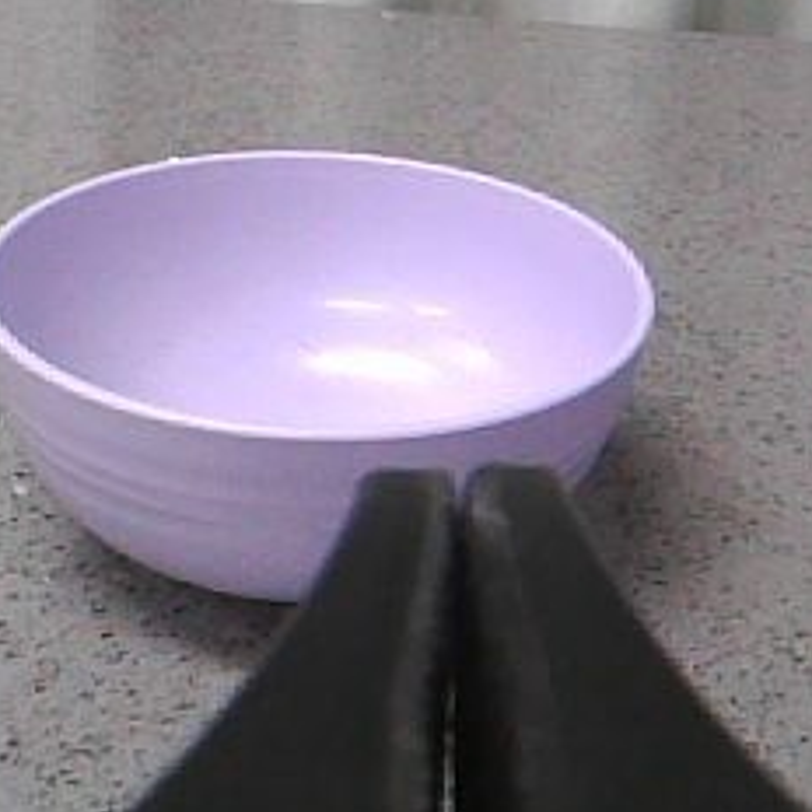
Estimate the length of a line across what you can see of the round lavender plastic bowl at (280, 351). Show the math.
Real size: about 13.0 cm
Opposite edges: (28, 456), (594, 222)
Size in pixels = sqrt((594 - 28)^2 + (456 - 222)^2) = 612 px
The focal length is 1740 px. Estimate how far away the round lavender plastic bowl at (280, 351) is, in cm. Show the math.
Distance from the camera = focal length * real size / size in pixels = 1740 * 13.0 / 612 = 37.0 cm
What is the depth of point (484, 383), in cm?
38.8
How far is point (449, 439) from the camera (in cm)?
29.2
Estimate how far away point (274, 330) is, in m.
0.400
